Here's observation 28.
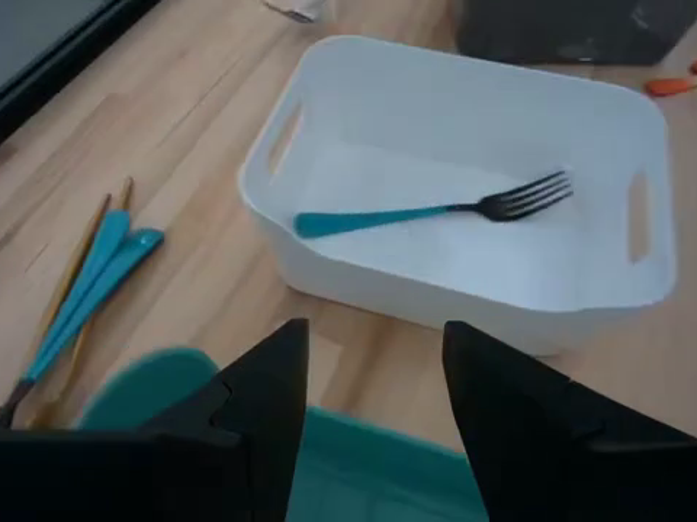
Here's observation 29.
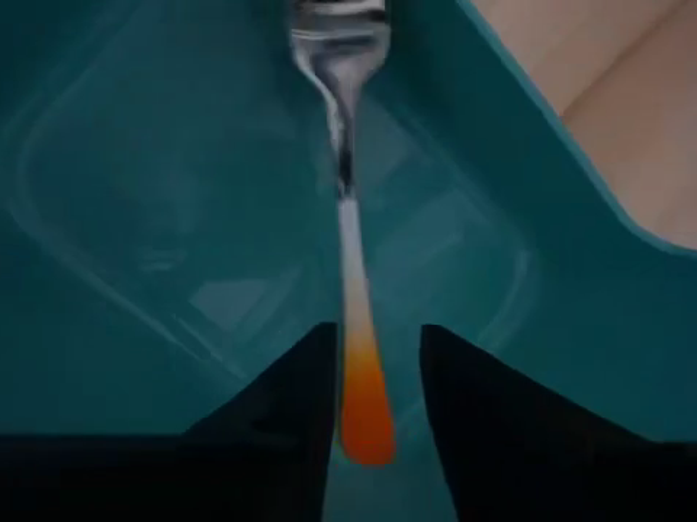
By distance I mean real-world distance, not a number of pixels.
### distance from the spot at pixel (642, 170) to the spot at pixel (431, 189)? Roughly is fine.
0.10 m

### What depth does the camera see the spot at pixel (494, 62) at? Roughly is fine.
0.12 m

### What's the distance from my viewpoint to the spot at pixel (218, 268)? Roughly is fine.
0.16 m

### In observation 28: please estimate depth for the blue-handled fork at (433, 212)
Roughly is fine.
0.30 m

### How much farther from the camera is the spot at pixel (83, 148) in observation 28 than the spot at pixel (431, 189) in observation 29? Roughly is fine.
0.16 m

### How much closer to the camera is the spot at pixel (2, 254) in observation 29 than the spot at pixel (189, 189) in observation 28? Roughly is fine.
0.18 m

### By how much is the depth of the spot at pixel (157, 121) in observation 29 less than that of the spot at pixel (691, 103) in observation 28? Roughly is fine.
0.23 m

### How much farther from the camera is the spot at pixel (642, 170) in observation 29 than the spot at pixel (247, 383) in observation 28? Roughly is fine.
0.12 m

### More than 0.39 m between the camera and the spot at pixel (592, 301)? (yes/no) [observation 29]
No

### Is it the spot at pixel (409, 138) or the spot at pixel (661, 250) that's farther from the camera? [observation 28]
The spot at pixel (409, 138)

